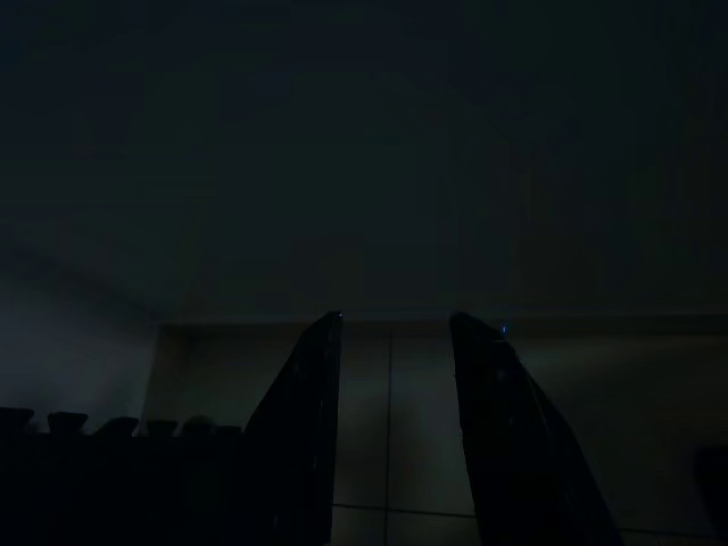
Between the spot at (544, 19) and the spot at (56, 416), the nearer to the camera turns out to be the spot at (544, 19).
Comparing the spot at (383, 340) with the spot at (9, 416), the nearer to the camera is the spot at (9, 416).
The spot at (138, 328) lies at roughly 763 millimeters from the camera.
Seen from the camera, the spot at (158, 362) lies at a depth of 790 millimeters.
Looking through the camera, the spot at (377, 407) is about 723 millimeters away.
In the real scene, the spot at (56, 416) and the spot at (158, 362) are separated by 294 millimeters, point to point.
